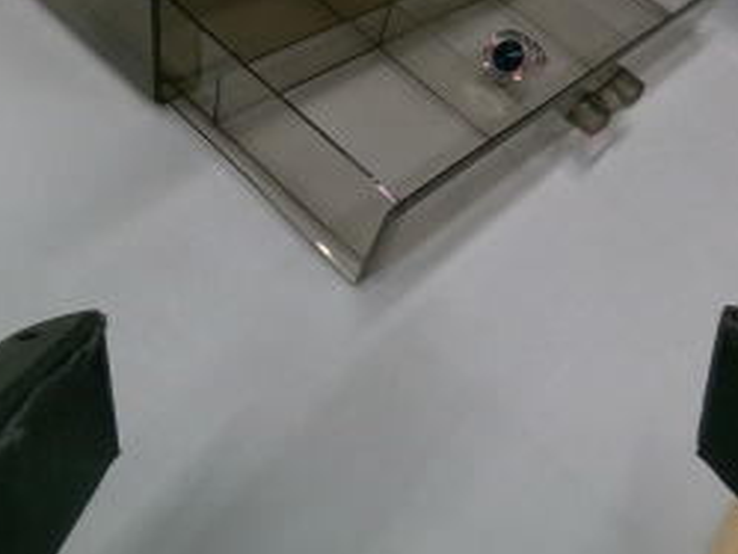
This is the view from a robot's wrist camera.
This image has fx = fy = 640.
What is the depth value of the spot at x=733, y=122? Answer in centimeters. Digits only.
26.0
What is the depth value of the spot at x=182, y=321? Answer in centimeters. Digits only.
14.9
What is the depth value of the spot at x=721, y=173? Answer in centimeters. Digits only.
23.8
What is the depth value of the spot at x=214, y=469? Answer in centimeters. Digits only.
13.0
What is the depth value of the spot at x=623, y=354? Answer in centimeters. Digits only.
17.7
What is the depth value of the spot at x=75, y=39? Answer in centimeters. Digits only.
19.6
